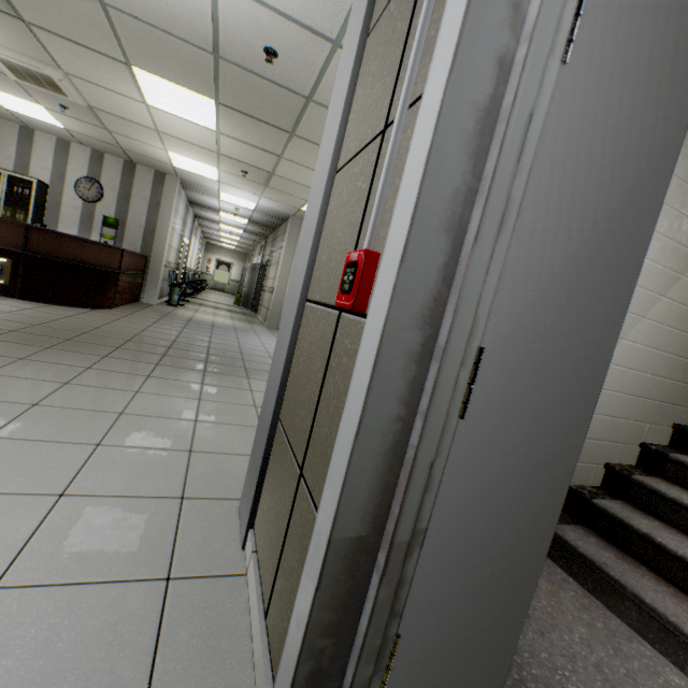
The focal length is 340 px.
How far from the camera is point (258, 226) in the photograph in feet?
42.3

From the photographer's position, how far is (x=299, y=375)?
127cm

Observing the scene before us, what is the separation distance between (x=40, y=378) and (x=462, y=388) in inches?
130

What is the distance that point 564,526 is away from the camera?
2041 millimetres

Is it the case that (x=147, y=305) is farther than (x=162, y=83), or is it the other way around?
(x=147, y=305)

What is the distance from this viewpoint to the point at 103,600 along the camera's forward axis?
3.70 ft

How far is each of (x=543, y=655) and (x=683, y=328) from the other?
226cm

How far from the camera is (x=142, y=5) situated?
10.1 feet

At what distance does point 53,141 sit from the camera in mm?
7805

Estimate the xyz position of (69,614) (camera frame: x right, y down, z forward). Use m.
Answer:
(-0.85, 0.83, 1.06)

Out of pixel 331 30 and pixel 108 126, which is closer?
pixel 331 30

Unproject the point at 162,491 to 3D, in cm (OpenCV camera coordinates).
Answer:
(-91, 75, 174)

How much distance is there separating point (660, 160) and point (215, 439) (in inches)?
101

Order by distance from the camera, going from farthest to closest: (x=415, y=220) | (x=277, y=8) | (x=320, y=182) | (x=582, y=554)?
1. (x=277, y=8)
2. (x=582, y=554)
3. (x=320, y=182)
4. (x=415, y=220)

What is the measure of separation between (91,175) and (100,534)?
965cm

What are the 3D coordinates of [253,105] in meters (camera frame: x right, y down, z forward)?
(-1.14, -2.99, 4.32)

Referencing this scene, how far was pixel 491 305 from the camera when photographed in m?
0.77

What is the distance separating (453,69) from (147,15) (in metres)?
4.11

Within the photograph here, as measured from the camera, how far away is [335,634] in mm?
790

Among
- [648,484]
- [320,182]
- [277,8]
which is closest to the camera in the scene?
[320,182]

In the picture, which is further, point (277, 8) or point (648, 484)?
point (277, 8)

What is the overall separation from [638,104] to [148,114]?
6619mm

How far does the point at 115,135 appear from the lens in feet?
22.1
